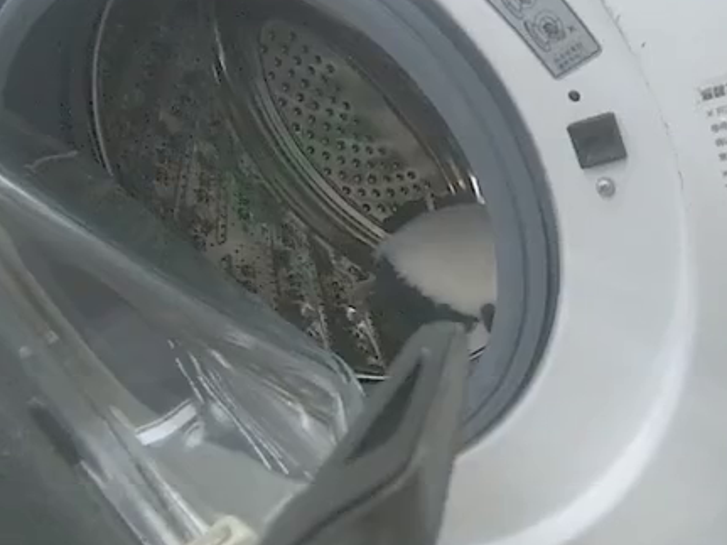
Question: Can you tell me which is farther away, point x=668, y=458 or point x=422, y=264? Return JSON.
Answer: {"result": "point x=422, y=264"}

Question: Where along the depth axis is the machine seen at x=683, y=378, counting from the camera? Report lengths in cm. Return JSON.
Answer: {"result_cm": 36.7}

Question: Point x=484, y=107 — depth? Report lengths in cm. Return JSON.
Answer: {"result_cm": 36.7}

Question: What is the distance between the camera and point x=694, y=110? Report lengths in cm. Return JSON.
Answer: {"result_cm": 30.6}

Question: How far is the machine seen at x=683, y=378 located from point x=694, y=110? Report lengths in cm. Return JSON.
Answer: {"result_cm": 13.1}

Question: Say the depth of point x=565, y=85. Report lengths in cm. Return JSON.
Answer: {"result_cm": 34.7}

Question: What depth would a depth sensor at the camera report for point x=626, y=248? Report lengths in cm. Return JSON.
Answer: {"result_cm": 36.9}

